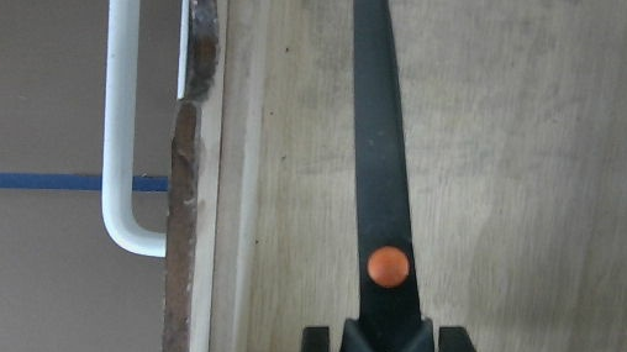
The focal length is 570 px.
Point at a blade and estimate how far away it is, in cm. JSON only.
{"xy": [389, 308], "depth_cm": 14.2}
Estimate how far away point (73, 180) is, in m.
0.360
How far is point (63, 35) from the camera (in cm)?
35.3
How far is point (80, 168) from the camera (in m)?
0.361
